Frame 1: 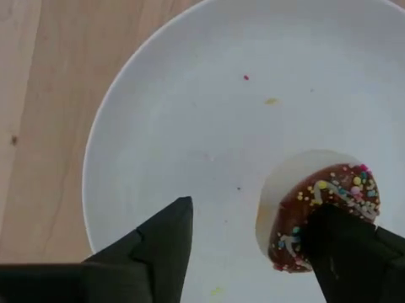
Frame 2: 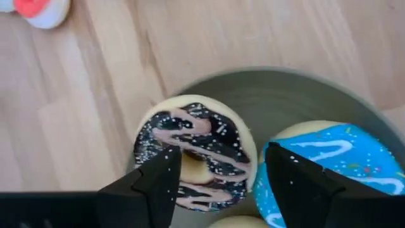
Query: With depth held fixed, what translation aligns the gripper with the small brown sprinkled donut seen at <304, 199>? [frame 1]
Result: The offset is 2.0 cm to the right and 0.9 cm up.
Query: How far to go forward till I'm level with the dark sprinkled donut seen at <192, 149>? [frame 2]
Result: That'd be 0.7 cm.
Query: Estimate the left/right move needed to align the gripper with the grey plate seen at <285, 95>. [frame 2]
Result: Roughly 4.8 cm to the right.
